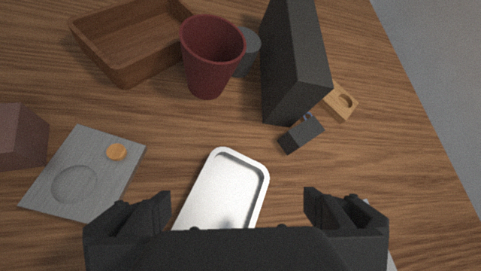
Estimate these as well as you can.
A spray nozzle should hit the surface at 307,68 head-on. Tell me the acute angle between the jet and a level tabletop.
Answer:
About 90 deg
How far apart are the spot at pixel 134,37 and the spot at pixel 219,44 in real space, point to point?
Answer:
About 119 mm
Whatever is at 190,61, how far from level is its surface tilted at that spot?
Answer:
About 82 deg
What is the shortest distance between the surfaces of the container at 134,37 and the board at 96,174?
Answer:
About 59 mm
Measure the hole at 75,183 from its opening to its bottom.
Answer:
About 4 mm
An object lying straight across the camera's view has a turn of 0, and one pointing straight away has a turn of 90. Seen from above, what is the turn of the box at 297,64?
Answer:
About 89 deg
